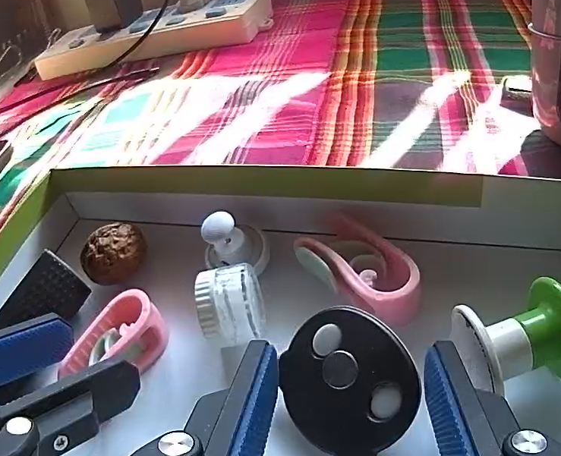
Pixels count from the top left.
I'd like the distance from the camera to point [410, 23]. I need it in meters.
0.344
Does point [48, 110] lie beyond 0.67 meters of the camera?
No.
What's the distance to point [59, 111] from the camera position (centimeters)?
37.0
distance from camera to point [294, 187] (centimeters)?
17.7
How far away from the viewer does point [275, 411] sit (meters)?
0.144
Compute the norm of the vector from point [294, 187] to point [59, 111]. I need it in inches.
11.5
